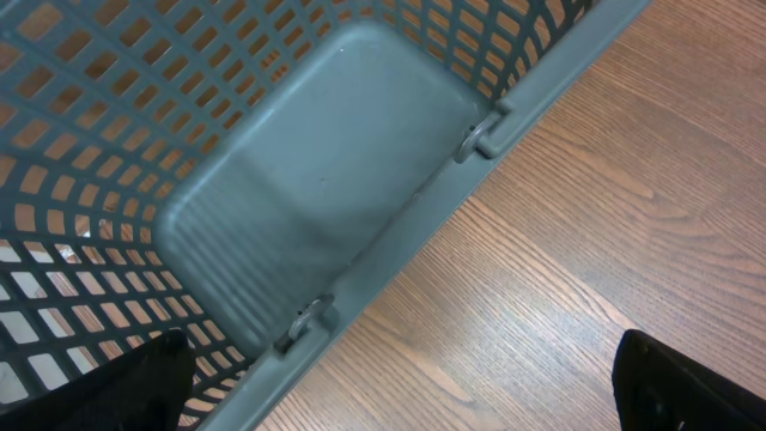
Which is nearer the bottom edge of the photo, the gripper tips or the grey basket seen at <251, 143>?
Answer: The gripper tips
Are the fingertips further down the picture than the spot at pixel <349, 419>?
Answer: No
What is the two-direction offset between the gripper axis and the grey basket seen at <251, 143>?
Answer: Left by 0.155 m; down by 0.048 m
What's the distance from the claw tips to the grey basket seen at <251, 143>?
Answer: Approximately 0.404 m
